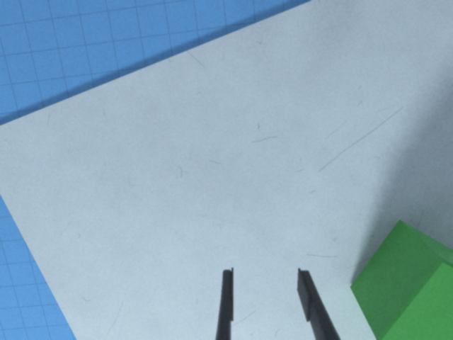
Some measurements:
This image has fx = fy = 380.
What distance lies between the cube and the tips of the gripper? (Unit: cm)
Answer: approx 6.1 cm
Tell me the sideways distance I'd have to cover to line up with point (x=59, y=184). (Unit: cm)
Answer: My estimate is 9.7 cm left.
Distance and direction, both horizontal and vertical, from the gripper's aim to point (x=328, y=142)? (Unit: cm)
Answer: 3.2 cm right and 4.2 cm up, then it's aligned.
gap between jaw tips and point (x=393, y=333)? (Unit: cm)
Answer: roughly 5.9 cm
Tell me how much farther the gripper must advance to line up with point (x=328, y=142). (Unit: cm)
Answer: Close to 5.0 cm.
